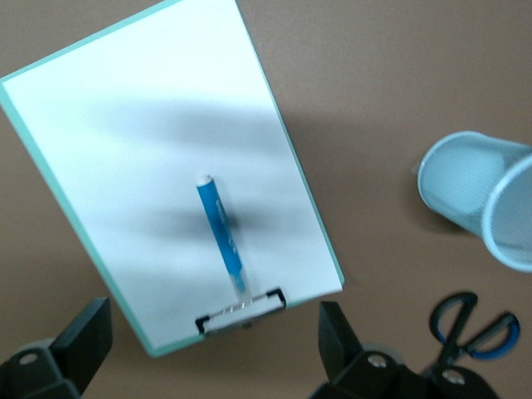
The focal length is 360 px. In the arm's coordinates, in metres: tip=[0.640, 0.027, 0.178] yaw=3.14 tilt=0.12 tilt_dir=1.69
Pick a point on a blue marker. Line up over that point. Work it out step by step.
Blue marker: pixel (206, 186)
Spot straight below the gripper: (225, 201)
Gap right in the picture ≈ -0.017 m
Gap up in the picture ≈ 0.018 m
Picture right, in the arm's axes = (cos(yaw), sin(yaw)) = (cos(3.14), sin(3.14)) = (-1.000, 0.002)
Picture up, in the arm's axes = (-sin(yaw), cos(yaw)) = (-0.002, -1.000)
Move = gap right * picture right + gap up * picture up = -0.017 * (-1.000, 0.002) + 0.018 * (-0.002, -1.000) = (0.017, -0.018) m
Goal = tip + move = (0.640, 0.027) + (0.017, -0.018) = (0.657, 0.009) m
Distance to move = sqrt(0.017^2 + (-0.018)^2) = 0.025 m
Lined up before the move (within 0.02 m)? 0.025 >= 0.02, so no
